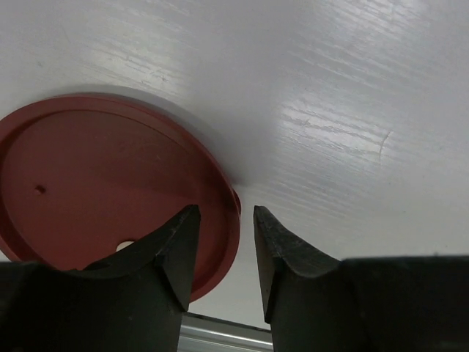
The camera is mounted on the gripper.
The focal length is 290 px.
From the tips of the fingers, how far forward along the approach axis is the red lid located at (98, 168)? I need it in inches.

It's 0.7 inches.

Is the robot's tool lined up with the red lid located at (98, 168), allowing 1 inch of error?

no

